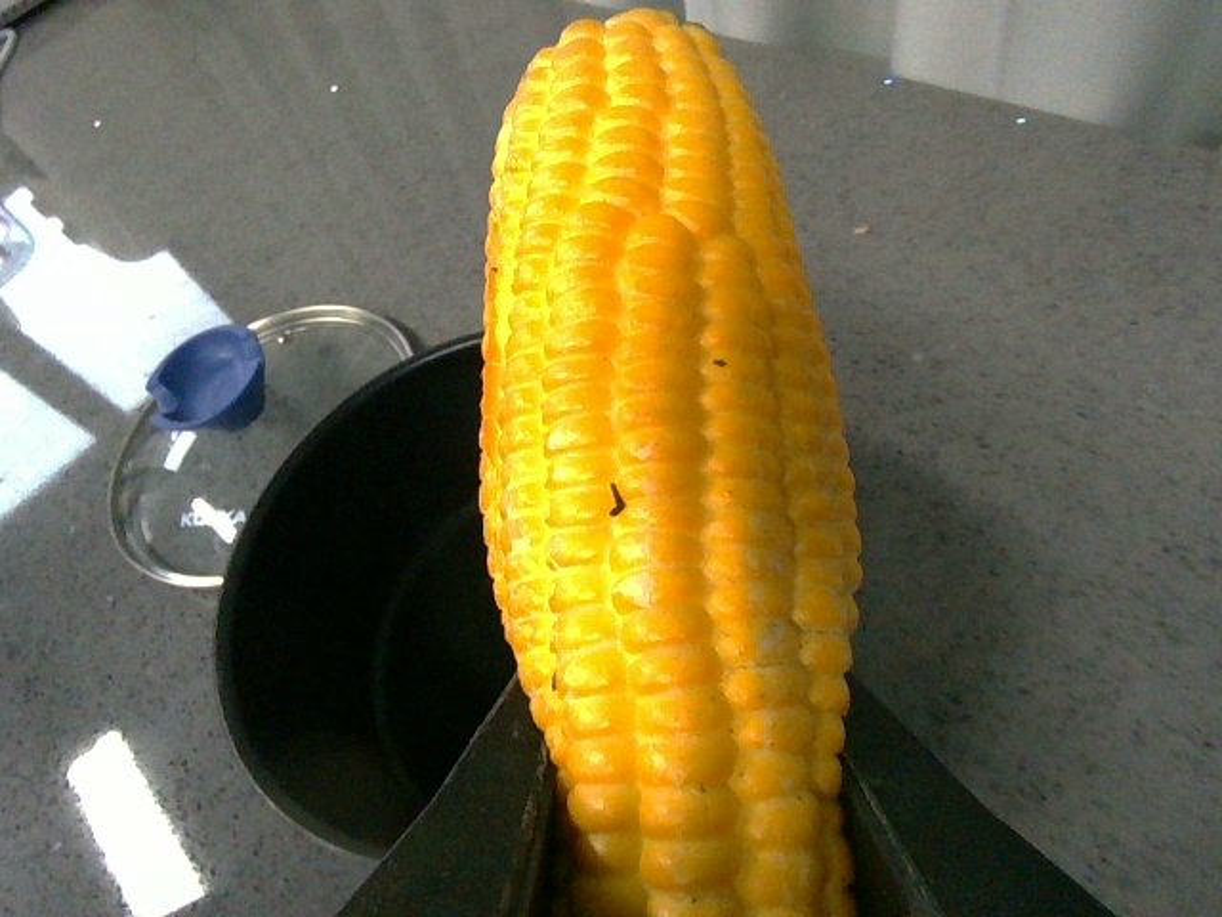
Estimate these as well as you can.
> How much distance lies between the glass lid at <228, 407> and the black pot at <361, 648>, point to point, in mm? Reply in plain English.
Roughly 125 millimeters in a straight line.
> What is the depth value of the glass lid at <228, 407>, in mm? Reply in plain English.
Approximately 331 millimeters.
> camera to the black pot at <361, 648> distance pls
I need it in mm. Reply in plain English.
Close to 297 millimeters.
